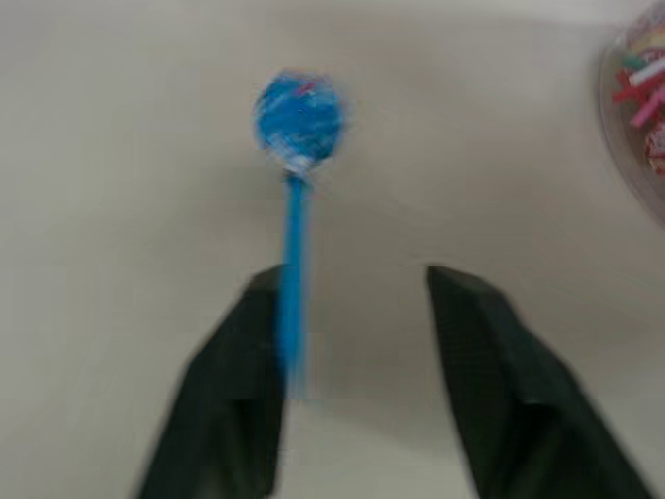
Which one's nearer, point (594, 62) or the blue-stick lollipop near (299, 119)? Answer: blue-stick lollipop near (299, 119)
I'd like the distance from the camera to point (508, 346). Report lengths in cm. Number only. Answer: 7
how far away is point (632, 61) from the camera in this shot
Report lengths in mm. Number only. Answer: 161
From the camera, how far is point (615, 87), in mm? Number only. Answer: 167
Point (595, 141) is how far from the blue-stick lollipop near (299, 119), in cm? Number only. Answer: 13
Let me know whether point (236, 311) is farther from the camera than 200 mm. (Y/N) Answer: N
